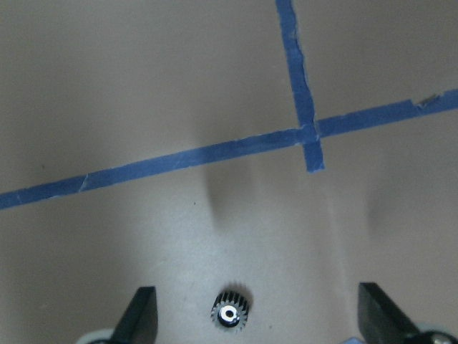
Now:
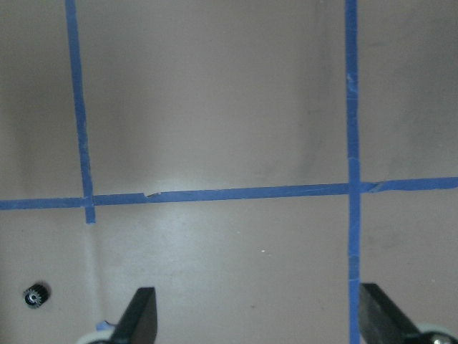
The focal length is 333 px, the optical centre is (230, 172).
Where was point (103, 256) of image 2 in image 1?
[342, 224]
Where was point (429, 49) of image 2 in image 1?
out of view
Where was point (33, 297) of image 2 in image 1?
[230, 314]
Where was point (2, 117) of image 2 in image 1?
[142, 16]
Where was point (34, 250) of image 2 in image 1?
[218, 233]
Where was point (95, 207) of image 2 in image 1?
[322, 141]
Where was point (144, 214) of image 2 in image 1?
[413, 138]
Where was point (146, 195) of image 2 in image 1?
[416, 102]
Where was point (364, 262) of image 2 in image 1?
out of view
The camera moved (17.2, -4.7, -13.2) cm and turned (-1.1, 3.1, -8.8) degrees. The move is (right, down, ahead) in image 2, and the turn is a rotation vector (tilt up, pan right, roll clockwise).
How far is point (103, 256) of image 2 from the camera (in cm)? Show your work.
In image 1: (342, 224)
Lens distortion: small
With the camera's turn undone = (342, 224) rotated by (1.1, -3.1, 8.8) degrees = (313, 232)
Disparity in x = 313 - 103 = 210 px
Pixels from centre = 313 - 230 = 83 px
Depth = (focal length * move right - pixels from centre * move ahead) / disparity = (333 * 17.2 - 83 * (-13.2)) / 210 = (5727.6 - (-1095.6)) / 210 = 6823.2 / 210 = 32.5 cm
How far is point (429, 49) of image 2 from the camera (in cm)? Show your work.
In image 1: out of view, so can't triangulate
Depth ~ 27.4 cm
